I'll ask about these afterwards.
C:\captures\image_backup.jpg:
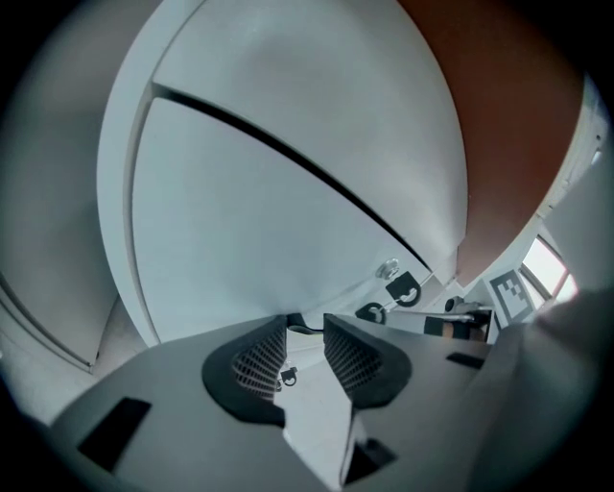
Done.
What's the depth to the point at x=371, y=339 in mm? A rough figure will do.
The depth of the point at x=371, y=339 is 64 millimeters.

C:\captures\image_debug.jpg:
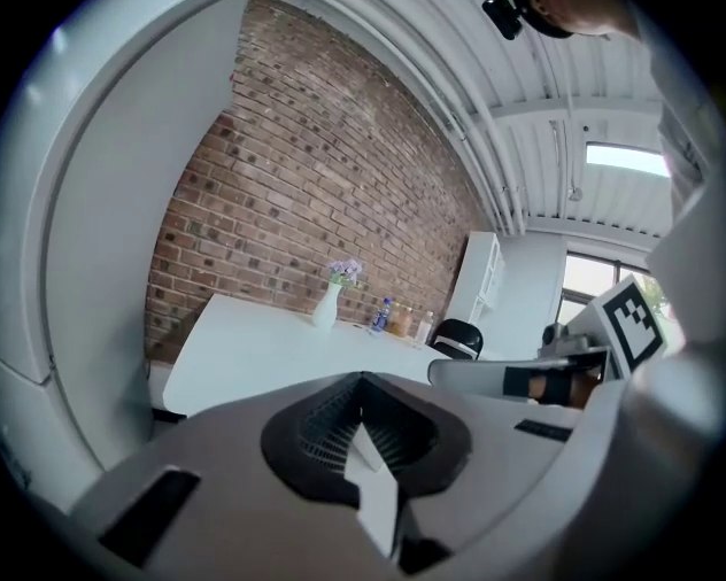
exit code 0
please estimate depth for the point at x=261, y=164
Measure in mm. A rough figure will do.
The distance between the lens and the point at x=261, y=164 is 565 millimeters.

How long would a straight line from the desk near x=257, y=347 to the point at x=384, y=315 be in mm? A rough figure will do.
The desk near x=257, y=347 and the point at x=384, y=315 are 753 millimeters apart.

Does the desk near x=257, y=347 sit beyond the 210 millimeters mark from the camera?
yep

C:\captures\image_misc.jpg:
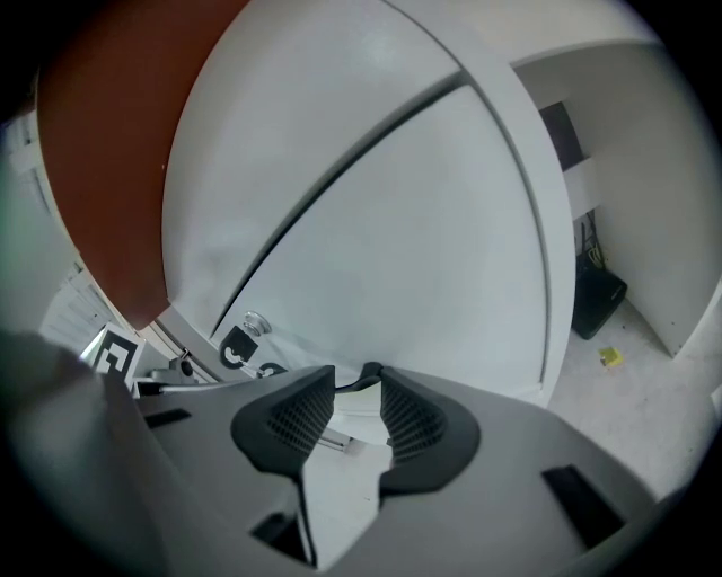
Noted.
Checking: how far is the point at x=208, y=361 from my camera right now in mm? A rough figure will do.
In this image, the depth of the point at x=208, y=361 is roughly 337 millimeters.

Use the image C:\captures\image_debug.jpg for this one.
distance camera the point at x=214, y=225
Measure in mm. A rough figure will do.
Measured from the camera, the point at x=214, y=225 is 531 millimeters away.

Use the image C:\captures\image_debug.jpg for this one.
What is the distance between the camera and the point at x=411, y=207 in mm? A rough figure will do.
In camera coordinates, the point at x=411, y=207 has a depth of 1119 millimeters.

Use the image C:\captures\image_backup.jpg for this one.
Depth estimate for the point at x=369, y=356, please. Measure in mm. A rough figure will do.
Looking through the camera, the point at x=369, y=356 is about 58 millimeters away.

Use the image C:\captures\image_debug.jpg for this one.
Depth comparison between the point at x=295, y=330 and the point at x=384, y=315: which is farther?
As for the point at x=295, y=330 and the point at x=384, y=315, the farther away is the point at x=384, y=315.

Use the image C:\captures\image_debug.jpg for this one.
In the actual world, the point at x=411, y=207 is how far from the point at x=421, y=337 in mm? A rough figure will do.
Taking depth into account, the point at x=411, y=207 and the point at x=421, y=337 are 867 millimeters apart.

